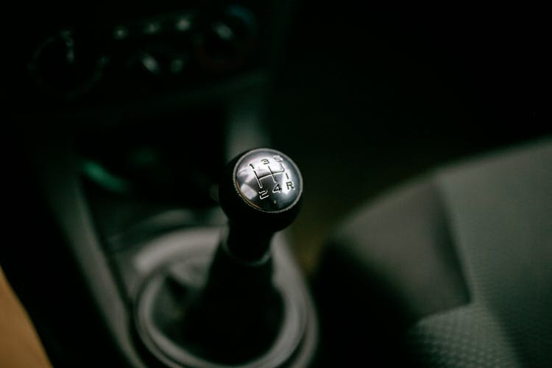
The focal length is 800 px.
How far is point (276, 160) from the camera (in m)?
0.481
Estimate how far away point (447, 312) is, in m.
0.591
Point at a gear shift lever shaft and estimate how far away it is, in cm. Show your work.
Position in the image: (259, 199)
Edges: (243, 260), (272, 149)
Size in pixels = √((272 − 243)² + (260 − 149)²) = 115 px
Real size ≈ 6.8 cm
Depth = focal length × real size / size in pixels = 800 × 6.8 / 115 = 47.3 cm
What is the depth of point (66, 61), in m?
0.599
